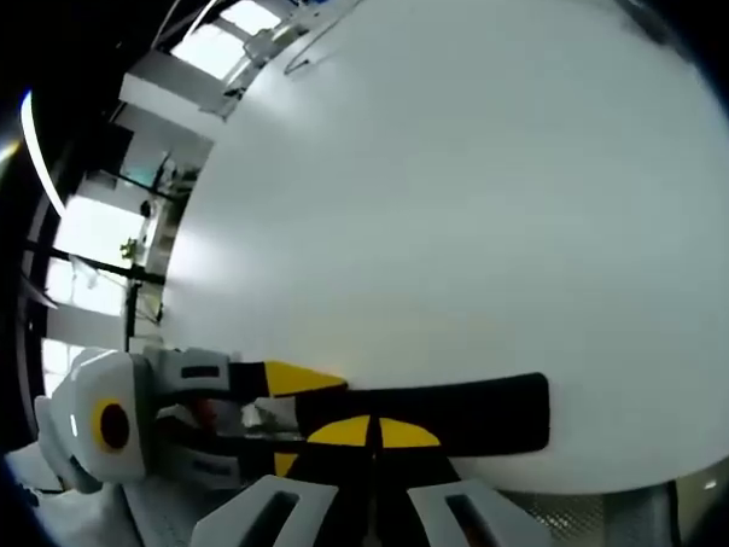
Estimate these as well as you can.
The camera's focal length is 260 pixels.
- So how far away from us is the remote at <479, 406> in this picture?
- 9.8 centimeters
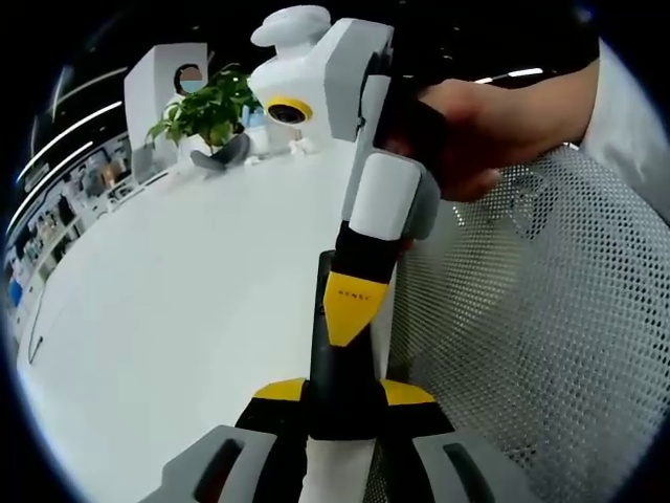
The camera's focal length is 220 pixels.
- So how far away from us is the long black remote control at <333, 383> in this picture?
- 10.5 centimeters
